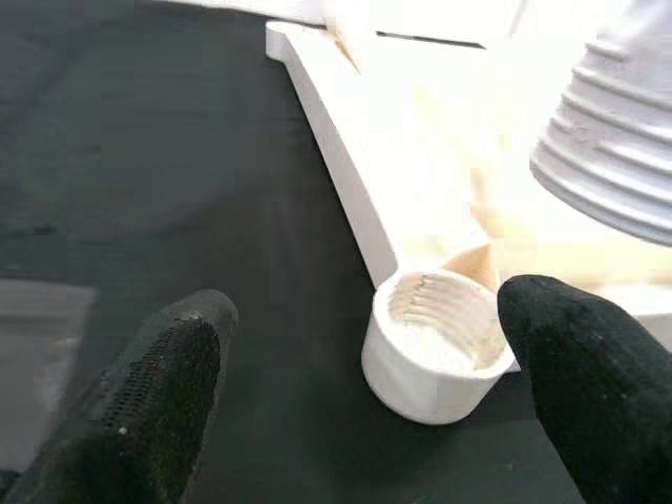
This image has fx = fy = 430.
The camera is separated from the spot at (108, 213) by 27.0 centimeters.
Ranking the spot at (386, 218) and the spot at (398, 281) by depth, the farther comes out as the spot at (386, 218).
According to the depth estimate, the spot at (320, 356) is 21.4 centimeters from the camera.
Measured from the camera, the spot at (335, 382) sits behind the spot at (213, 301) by 11.3 centimeters.
